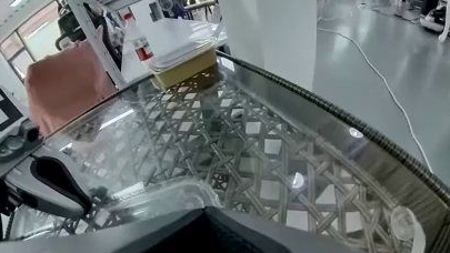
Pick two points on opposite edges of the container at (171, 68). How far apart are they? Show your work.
Actual size: about 15.7 cm
Edge pixels: (154, 76), (215, 45)
Size in pixels = sqrt((215 - 154)^2 + (76 - 45)^2) = 68 px
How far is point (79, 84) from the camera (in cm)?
70.8
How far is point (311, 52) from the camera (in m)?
0.519
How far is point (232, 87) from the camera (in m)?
0.319
